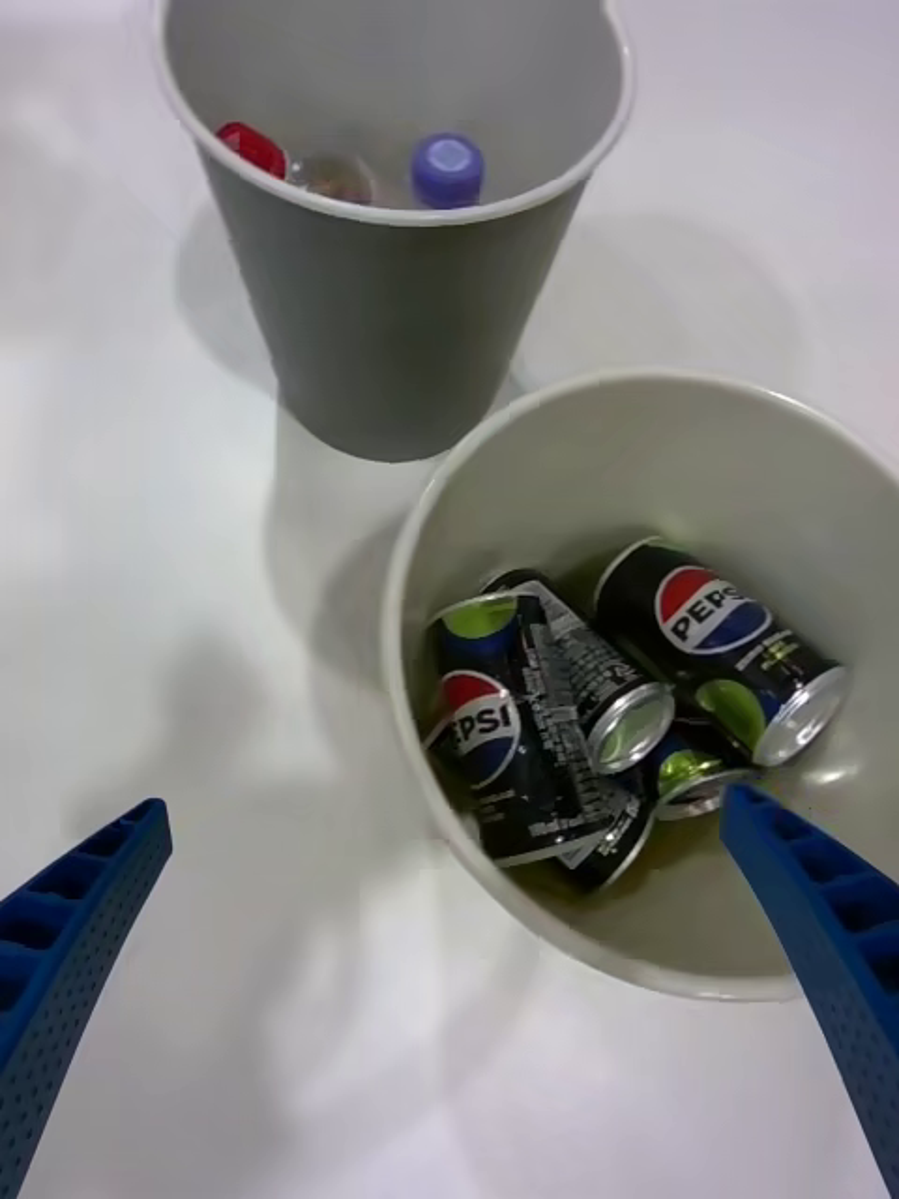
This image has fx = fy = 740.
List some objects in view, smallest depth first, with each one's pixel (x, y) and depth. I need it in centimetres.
1. black pepsi can: [519, 740]; 28.0 cm
2. white bucket: [766, 489]; 30.0 cm
3. black pepsi can: [723, 651]; 30.4 cm
4. black pepsi can: [622, 712]; 31.4 cm
5. purple capped bottle: [446, 169]; 31.7 cm
6. black pepsi can: [594, 866]; 32.8 cm
7. black pepsi can: [688, 774]; 33.6 cm
8. gray bucket: [388, 334]; 36.5 cm

